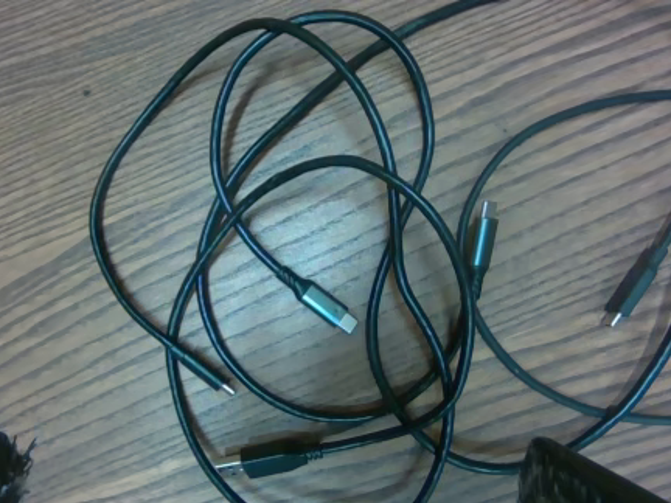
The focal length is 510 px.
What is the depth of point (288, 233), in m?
0.242
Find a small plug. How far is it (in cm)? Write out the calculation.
Position in the image: (636, 281)
Opposite edges: (607, 325), (658, 249)
Size in the image = sqrt((658 - 607)**2 + (325 - 249)**2) = 92 px
Physical size ~ 4.0 cm
Depth = focal length * physical size / size in the image = 510 * 4.0 / 92 = 22.2 cm
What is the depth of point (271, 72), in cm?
24.6
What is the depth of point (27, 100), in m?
0.261
